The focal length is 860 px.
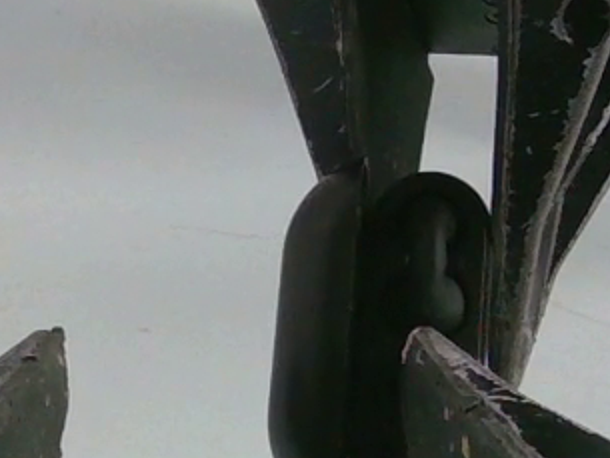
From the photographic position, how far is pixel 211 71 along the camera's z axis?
1.818 feet

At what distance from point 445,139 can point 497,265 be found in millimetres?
373

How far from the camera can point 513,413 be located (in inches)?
4.12

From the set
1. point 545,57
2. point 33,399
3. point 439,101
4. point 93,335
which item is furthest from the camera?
point 439,101

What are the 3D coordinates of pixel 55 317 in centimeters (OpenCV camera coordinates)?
(-14.1, 4.9, 47.4)

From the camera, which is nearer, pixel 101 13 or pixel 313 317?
pixel 313 317

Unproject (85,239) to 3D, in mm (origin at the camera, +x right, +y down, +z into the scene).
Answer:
(-129, 6, 497)

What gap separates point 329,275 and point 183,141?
383 mm

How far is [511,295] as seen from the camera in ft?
0.563

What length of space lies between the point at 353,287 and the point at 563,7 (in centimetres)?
6.0

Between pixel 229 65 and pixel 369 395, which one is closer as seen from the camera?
pixel 369 395

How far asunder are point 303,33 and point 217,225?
1.129 feet

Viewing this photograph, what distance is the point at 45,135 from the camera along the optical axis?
1.733ft

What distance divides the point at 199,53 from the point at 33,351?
0.451 m

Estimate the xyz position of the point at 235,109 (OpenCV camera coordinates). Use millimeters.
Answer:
(-45, -75, 541)

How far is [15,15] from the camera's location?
0.570m

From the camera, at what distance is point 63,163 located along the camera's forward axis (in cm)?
52.0

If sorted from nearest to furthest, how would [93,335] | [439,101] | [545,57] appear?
[545,57], [93,335], [439,101]

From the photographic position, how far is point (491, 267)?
0.561 ft

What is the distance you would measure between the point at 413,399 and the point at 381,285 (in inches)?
1.19

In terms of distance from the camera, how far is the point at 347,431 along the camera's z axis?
154 millimetres

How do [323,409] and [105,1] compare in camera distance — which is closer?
[323,409]

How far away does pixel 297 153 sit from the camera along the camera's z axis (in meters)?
0.528
